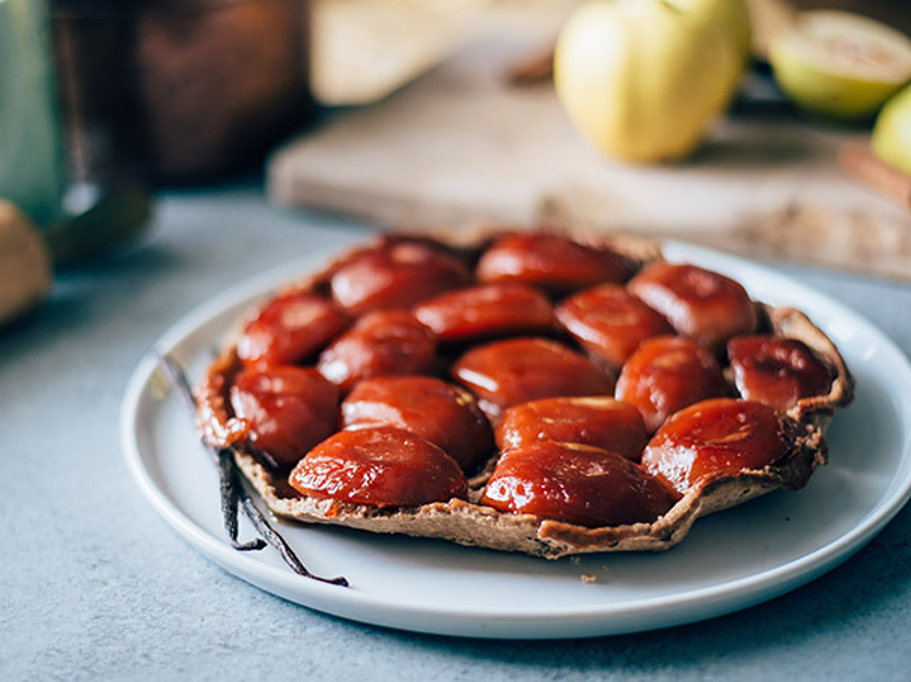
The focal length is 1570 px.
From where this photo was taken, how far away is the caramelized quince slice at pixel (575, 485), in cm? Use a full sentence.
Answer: The camera is separated from the caramelized quince slice at pixel (575, 485) by 51.4cm.
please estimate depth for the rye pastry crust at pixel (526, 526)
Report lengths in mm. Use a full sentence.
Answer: In camera coordinates, the rye pastry crust at pixel (526, 526) has a depth of 508mm.
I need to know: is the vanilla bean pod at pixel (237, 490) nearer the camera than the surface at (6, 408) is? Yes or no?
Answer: Yes.
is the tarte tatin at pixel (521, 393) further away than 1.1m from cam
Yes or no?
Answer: No.
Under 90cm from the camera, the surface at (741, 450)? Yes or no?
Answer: Yes.
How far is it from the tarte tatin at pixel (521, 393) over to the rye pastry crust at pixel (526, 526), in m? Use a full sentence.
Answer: The segment joining the tarte tatin at pixel (521, 393) and the rye pastry crust at pixel (526, 526) has a length of 0.078m.
